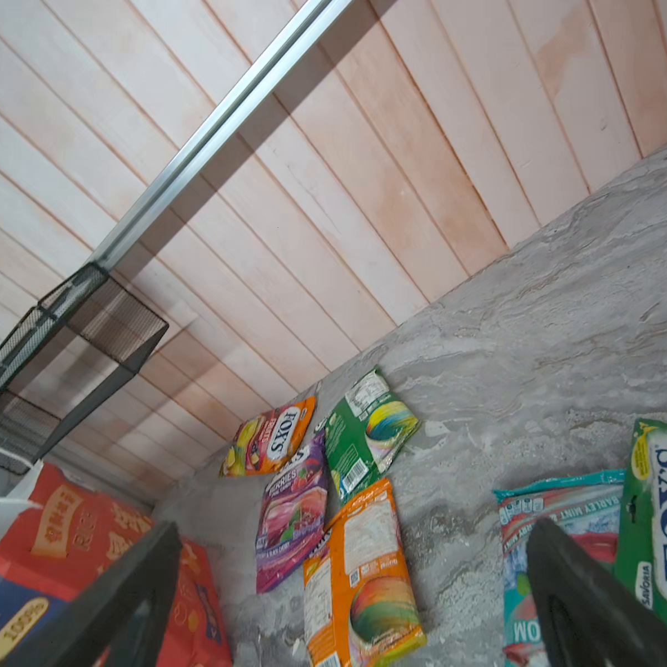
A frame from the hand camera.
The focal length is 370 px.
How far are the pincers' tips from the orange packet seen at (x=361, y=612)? Estimated at 28.9cm.
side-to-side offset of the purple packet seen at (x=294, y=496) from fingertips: From here, 6.9cm to the left.
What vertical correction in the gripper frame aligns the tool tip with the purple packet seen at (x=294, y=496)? Move the gripper 30.7cm down.
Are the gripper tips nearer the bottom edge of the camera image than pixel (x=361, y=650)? No.
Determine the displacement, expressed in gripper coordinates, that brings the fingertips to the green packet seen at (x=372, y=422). Move 3.1cm to the right, 22.7cm down and 30.9cm forward.
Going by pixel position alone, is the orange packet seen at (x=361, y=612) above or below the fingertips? In the image, the orange packet seen at (x=361, y=612) is below the fingertips.
